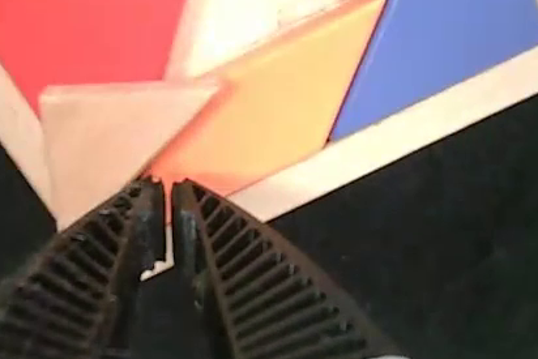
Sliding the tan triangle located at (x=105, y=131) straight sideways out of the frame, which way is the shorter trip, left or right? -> left
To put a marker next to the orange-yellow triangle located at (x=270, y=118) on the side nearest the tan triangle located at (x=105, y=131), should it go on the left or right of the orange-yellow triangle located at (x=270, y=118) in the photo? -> left
